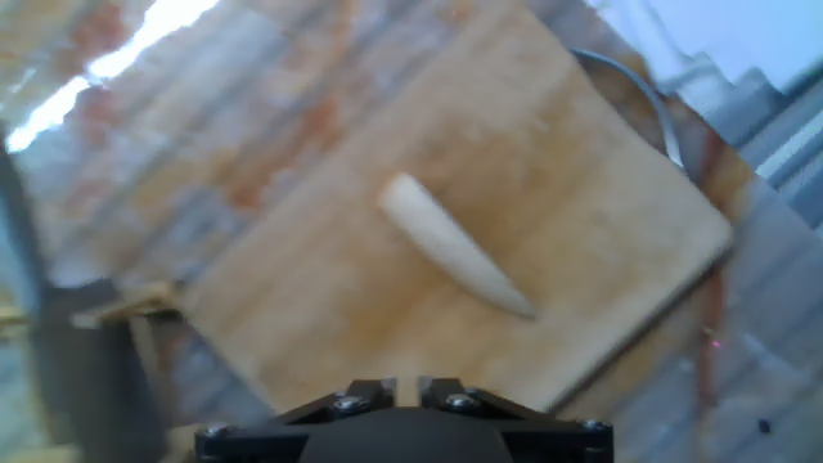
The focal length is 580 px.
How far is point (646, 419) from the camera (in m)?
0.442
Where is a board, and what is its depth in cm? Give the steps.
Position in the image: (322, 304)
Endpoints: (339, 145), (567, 388)
Size in pixels = √((567 − 339)² + (388 − 145)²) = 333 px
Physical size ≈ 24.9 cm
Depth = focal length × physical size / size in pixels = 580 × 24.9 / 333 = 43.4 cm
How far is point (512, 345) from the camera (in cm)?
42.8
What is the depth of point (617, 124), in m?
0.421
